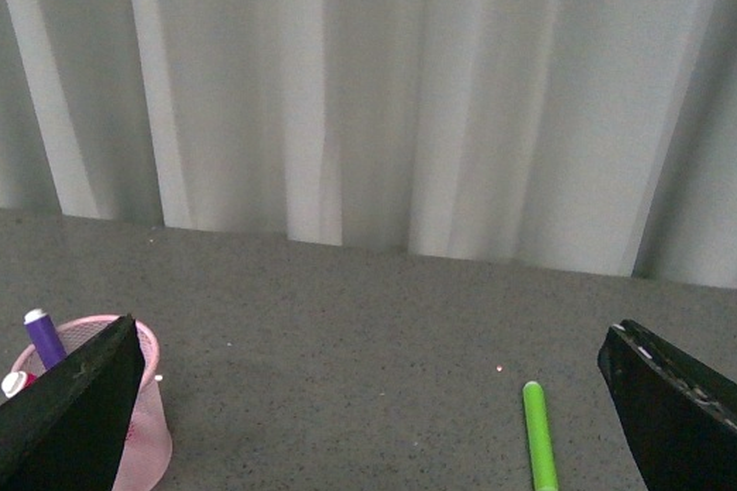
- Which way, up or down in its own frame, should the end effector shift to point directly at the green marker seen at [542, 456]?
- down
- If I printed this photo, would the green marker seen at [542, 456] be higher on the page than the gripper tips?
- no
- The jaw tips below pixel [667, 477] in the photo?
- no
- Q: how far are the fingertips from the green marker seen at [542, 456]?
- approximately 35.9 cm
